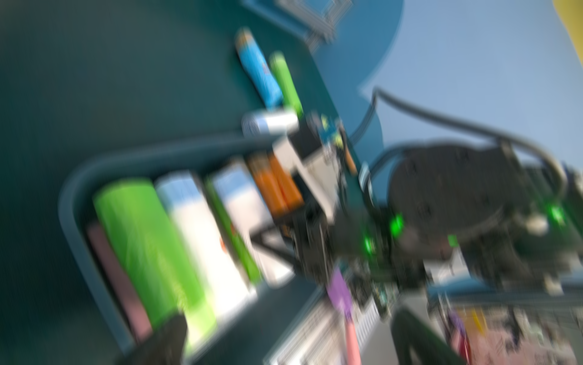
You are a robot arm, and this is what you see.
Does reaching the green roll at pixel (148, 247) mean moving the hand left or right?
Left
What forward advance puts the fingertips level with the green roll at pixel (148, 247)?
Around 71 mm
